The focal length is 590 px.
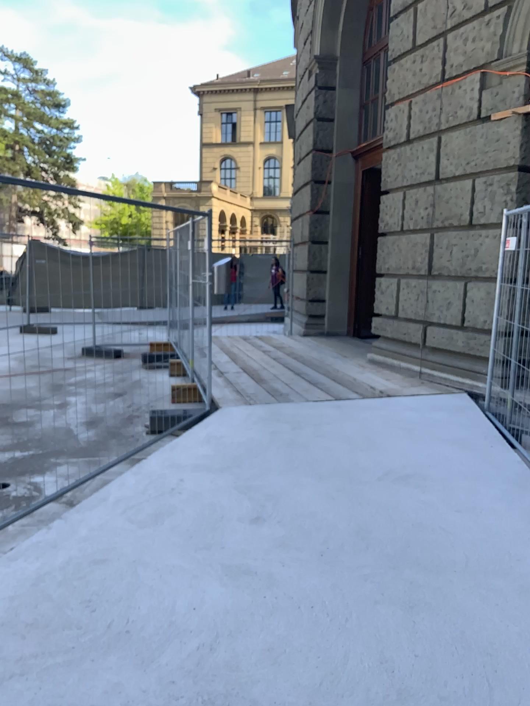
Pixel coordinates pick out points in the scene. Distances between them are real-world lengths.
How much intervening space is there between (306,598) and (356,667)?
431mm

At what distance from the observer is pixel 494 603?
2.49 metres

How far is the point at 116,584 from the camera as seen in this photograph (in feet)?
8.70

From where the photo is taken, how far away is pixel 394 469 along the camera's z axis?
12.9ft

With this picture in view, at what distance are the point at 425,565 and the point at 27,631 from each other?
1753 millimetres

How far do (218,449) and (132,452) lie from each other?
858 mm

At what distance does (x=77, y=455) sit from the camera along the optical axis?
15.5ft

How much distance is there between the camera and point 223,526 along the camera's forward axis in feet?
10.4

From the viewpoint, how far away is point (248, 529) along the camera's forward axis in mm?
3148

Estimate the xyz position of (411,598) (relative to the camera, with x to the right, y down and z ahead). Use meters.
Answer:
(0.63, 1.08, 2.54)

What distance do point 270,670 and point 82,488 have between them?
2.25 meters

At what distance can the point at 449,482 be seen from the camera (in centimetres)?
371

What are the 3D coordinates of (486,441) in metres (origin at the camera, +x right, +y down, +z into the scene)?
(1.67, 0.72, 4.46)

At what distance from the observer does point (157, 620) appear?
94.8 inches

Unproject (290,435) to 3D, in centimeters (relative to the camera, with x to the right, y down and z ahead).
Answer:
(20, 71, 463)

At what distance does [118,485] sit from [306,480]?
118 cm

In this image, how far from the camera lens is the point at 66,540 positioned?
3.05 meters
